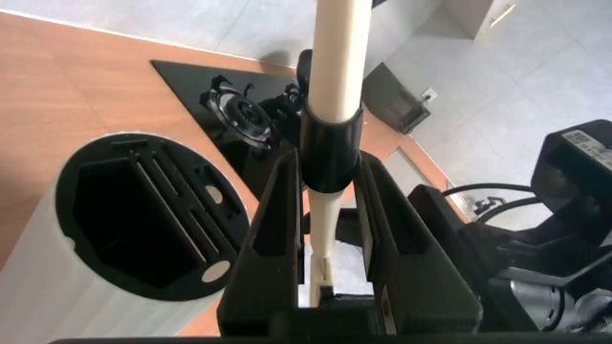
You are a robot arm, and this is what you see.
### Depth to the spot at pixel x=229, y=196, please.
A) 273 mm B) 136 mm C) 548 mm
A

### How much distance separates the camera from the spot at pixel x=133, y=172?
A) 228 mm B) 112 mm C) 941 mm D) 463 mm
A

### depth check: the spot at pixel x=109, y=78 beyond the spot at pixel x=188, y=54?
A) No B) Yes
A

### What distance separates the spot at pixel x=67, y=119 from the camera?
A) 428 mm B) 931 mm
A

